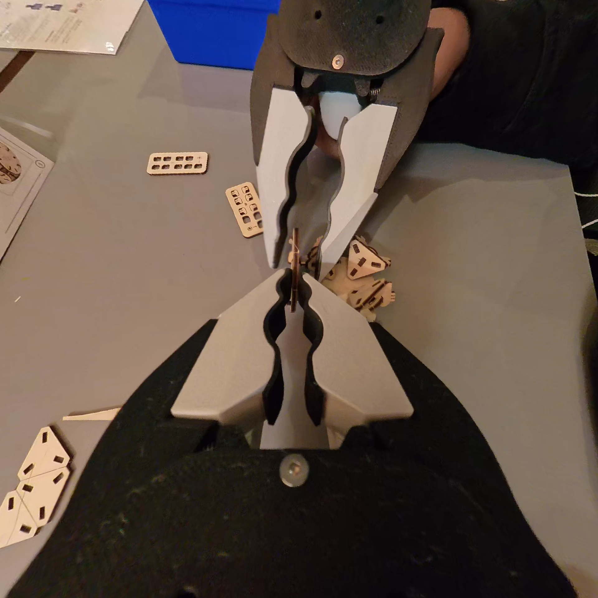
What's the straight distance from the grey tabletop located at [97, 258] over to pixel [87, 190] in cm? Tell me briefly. Roughly 7.4 cm in a straight line.
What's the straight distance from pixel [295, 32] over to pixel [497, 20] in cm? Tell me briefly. Roughly 15.3 cm in a straight line.
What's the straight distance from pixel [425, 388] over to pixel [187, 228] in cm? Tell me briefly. Roughly 21.0 cm in a straight line.
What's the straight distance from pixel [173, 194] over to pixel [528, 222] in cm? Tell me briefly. Roughly 30.8 cm in a straight line.
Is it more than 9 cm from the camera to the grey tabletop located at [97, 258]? yes
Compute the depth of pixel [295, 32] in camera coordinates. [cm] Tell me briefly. Roughly 12.6 cm from the viewpoint.
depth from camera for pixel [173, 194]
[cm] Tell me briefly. Its depth is about 22.4 cm.
